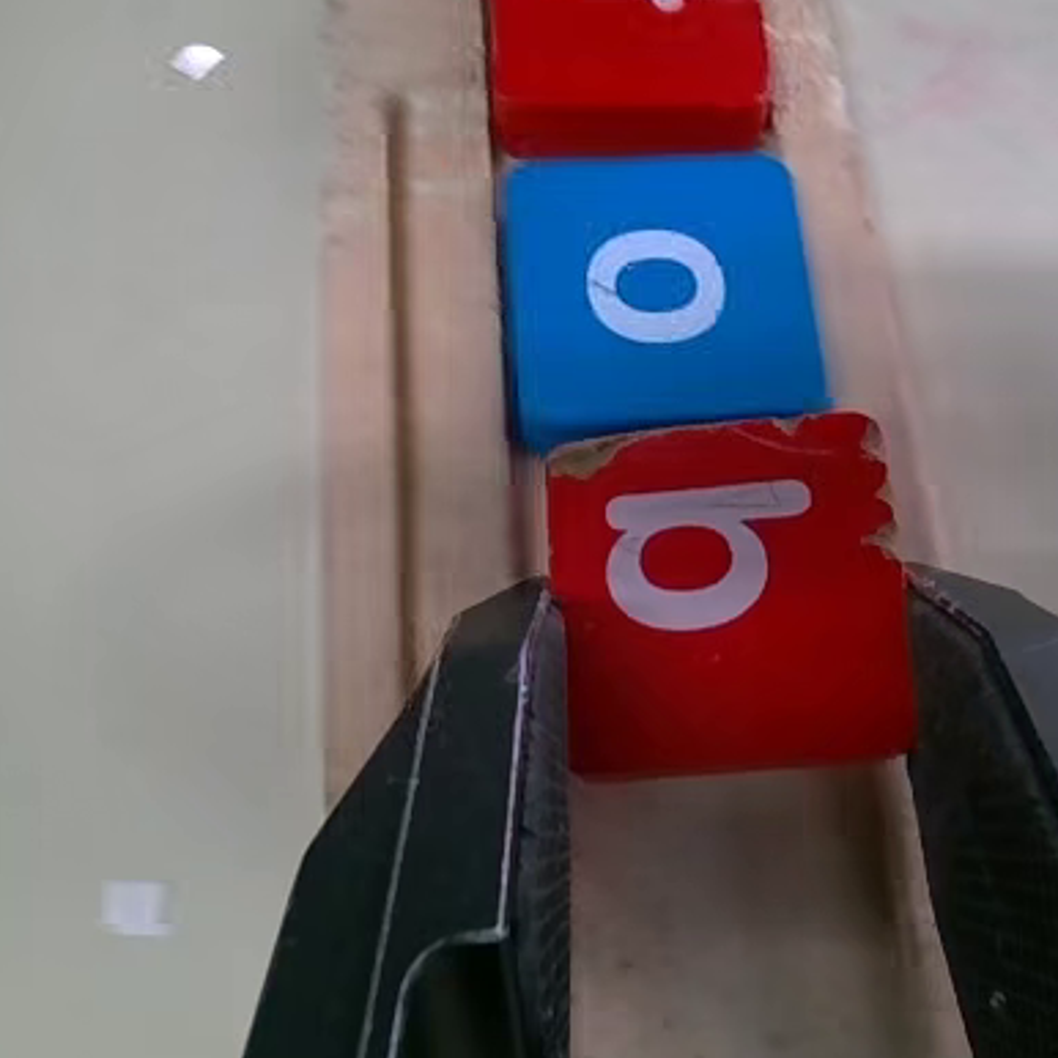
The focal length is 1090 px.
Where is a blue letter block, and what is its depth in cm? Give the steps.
Location: (661, 311)
Opposite edges: (508, 311), (803, 268)
Size in pixels = √((803 − 508)² + (311 − 268)²) = 298 px
Actual size ≈ 3.0 cm
Distance = focal length × actual size ÷ size in pixels = 1090 × 3.0 ÷ 298 = 11.0 cm
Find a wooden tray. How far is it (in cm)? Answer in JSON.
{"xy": [766, 1010], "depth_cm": 9.5}
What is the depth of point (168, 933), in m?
0.096
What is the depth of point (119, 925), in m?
0.096
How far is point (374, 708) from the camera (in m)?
0.103
